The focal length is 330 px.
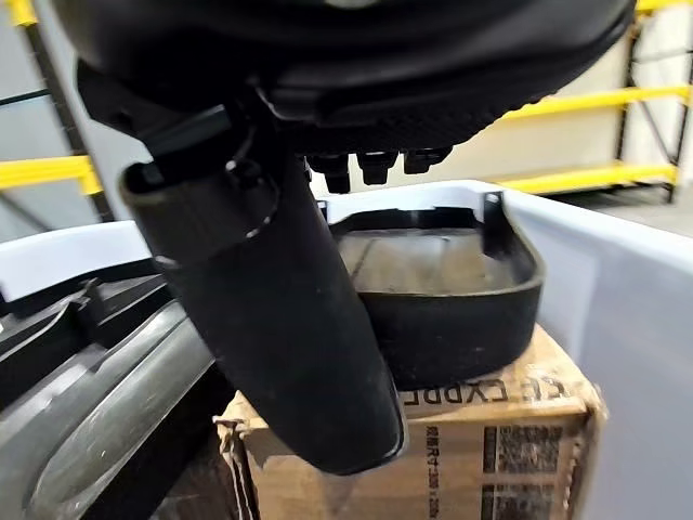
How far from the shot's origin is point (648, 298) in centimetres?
11.8

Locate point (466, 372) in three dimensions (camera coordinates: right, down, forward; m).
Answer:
(0.038, 0.032, 0.101)

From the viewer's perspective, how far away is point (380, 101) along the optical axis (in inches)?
2.17

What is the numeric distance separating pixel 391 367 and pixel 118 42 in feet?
0.31

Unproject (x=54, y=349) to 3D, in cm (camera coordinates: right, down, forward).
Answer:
(-19.7, 5.4, 22.0)

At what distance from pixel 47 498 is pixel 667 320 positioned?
233 millimetres

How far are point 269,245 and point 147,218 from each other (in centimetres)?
2.0

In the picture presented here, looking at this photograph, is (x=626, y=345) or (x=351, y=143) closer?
(x=351, y=143)

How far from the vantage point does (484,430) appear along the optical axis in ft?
0.35

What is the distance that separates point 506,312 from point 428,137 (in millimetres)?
56

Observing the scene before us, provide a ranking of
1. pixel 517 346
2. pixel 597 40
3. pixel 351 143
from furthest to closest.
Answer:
1. pixel 517 346
2. pixel 351 143
3. pixel 597 40

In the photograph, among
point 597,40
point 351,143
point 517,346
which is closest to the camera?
point 597,40

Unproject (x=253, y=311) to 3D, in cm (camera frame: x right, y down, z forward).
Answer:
(-1.8, 0.8, 6.5)

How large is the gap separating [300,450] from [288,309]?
0.04 meters

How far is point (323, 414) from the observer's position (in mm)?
78

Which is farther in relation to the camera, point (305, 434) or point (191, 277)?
point (305, 434)

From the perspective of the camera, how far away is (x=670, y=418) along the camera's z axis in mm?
114

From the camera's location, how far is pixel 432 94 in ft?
0.18

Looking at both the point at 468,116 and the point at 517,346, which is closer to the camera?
the point at 468,116

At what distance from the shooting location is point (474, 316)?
3.63 inches

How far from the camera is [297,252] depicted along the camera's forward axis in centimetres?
6.4

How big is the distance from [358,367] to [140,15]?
0.07m

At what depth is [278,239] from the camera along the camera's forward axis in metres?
0.06
